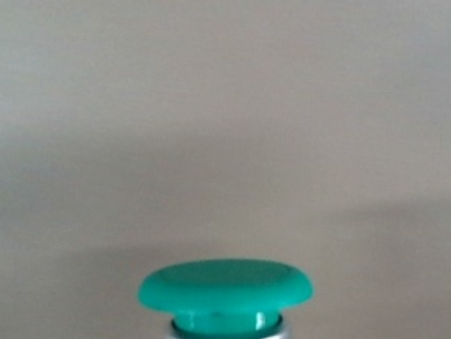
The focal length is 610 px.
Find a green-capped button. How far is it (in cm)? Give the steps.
Location: (222, 299)
Edges: (141, 300), (305, 300)
Size in pixels = 305 - 141 = 164 px
Physical size ≈ 3.5 cm
Distance = focal length · physical size / size in pixels = 610 · 3.5 / 164 = 13.0 cm
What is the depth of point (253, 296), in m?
0.126
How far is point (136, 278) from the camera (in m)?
0.222
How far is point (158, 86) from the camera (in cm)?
20.4
